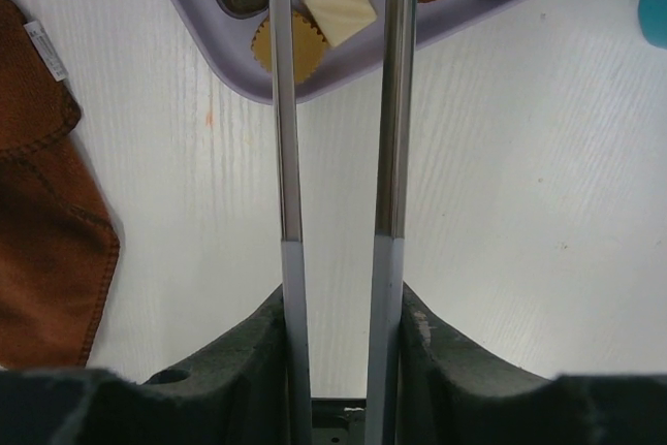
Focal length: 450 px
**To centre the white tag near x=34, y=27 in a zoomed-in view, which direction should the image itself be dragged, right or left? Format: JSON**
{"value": "right"}

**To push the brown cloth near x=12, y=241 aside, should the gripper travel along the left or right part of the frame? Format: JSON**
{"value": "left"}

